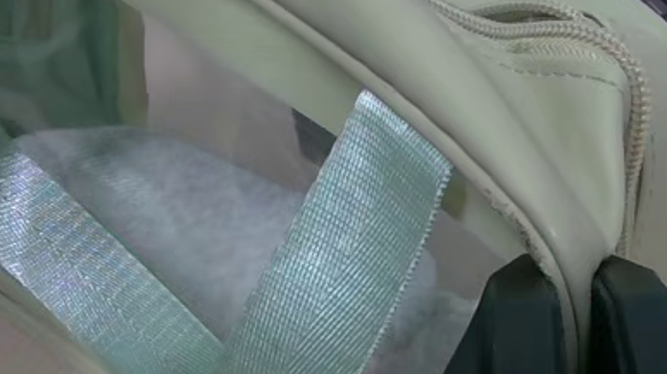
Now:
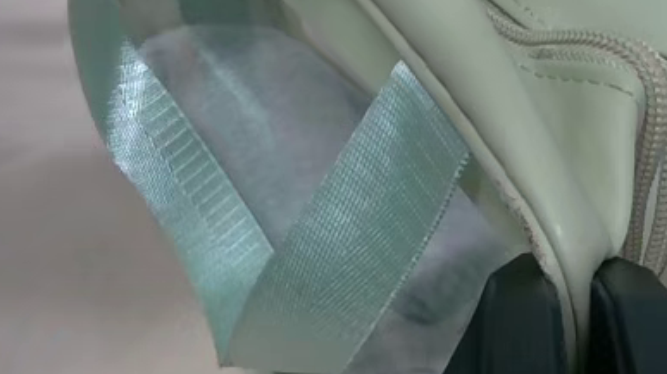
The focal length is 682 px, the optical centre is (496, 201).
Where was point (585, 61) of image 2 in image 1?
moved
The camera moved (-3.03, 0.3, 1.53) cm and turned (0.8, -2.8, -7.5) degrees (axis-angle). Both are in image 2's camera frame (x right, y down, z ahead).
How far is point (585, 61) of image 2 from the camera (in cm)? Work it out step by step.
Match in image 1: it moved, so can't triangulate
Depth by eye ≈ 10.5 cm
